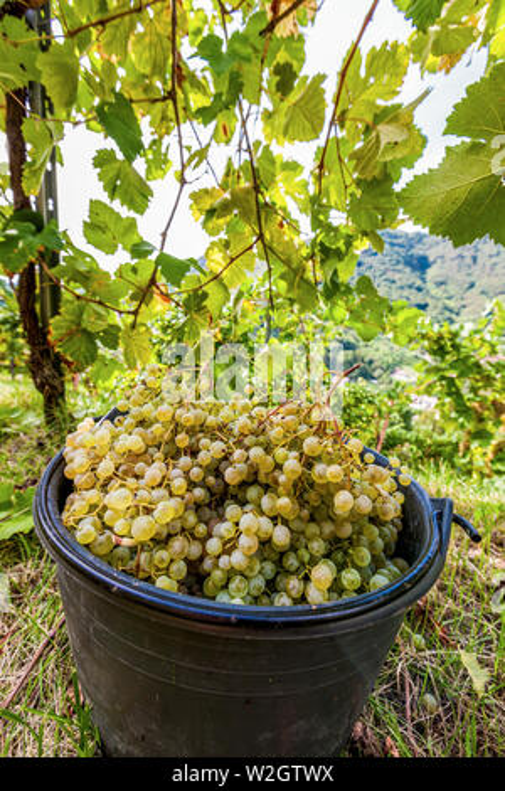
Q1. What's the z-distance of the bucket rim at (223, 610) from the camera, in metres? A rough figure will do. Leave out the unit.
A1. 0.33

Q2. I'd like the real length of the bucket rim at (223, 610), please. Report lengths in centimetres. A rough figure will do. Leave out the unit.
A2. 30

